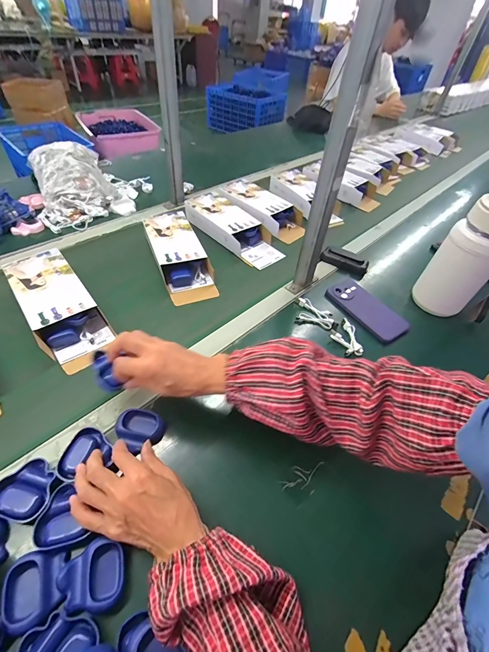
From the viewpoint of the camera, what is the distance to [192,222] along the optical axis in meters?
0.772

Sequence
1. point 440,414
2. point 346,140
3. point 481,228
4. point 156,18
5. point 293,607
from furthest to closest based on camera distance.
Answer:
point 156,18
point 481,228
point 346,140
point 293,607
point 440,414

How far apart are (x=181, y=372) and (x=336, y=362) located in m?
0.190

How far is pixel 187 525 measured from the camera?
0.303 metres

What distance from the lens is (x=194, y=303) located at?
59.1 cm

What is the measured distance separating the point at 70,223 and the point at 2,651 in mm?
719

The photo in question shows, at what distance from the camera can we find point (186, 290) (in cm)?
60.7

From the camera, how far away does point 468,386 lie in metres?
0.263

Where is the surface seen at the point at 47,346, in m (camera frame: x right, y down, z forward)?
(-0.306, 0.032, 0.466)

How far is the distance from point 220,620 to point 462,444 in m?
0.252

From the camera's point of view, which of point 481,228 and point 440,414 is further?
point 481,228

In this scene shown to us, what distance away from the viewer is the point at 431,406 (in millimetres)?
272

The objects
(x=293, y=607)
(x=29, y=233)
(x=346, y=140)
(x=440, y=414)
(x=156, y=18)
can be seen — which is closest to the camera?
(x=440, y=414)

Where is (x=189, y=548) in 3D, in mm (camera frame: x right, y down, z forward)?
(-52, 212, 285)

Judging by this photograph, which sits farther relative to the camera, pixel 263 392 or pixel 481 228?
pixel 481 228

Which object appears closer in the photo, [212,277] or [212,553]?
[212,553]

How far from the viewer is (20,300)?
0.480 m

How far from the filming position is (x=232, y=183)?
841 millimetres

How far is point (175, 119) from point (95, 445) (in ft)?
2.254

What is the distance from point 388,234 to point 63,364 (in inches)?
32.94

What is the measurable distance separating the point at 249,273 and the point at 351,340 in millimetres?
266

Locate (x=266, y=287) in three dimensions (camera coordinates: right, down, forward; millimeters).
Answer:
(47, -80, 629)

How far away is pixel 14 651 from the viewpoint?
264 mm
